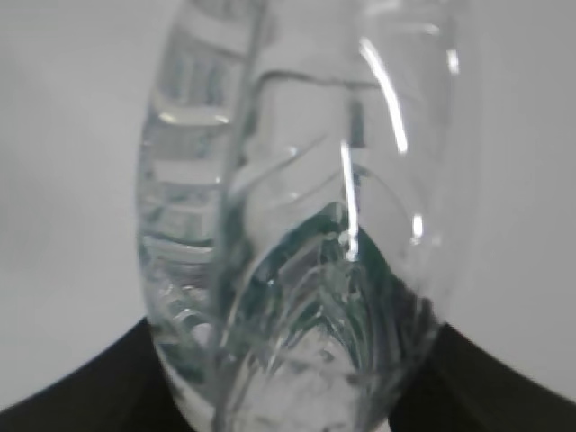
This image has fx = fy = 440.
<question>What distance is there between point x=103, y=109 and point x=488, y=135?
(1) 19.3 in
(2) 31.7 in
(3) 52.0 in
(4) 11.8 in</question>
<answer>4</answer>
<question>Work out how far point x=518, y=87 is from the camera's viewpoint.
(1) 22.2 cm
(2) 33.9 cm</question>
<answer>2</answer>
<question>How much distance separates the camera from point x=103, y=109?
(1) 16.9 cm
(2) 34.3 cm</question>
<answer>2</answer>
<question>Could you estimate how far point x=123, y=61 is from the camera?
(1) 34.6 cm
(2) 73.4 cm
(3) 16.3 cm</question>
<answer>1</answer>
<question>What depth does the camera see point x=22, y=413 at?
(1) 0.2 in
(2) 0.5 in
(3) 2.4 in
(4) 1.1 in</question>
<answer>3</answer>
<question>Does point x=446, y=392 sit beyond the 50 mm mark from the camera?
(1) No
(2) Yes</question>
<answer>2</answer>
